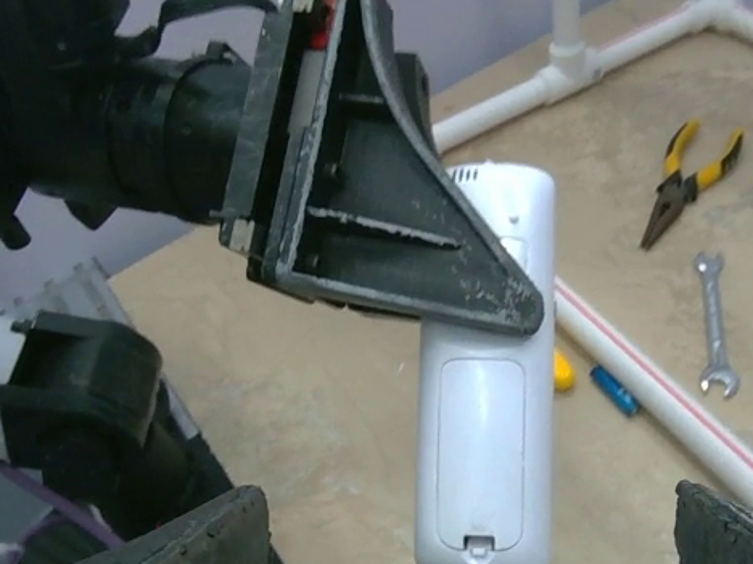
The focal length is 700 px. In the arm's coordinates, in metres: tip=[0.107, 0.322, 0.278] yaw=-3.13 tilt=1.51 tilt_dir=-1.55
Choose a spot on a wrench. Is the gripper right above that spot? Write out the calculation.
Wrench: pixel (718, 373)
Where the gripper would land: below the picture
Gap right in the picture: about 0.119 m
Gap up in the picture: about 0.226 m
Picture right, in the arm's axes = (cos(yaw), sin(yaw)) = (cos(-3.13), sin(-3.13)) = (-1.000, -0.012)
Picture up, in the arm's axes = (-sin(yaw), cos(yaw)) = (0.012, -1.000)
Move = gap right * picture right + gap up * picture up = 0.119 * (-1.000, -0.012) + 0.226 * (0.012, -1.000) = (-0.116, -0.227) m
Goal = tip + move = (0.107, 0.322) + (-0.116, -0.227) = (-0.009, 0.095) m
Length of the move = sqrt((-0.116)^2 + (-0.227)^2) = 0.255 m
Lined up (within 0.02 m)? 0.255 >= 0.02, so no
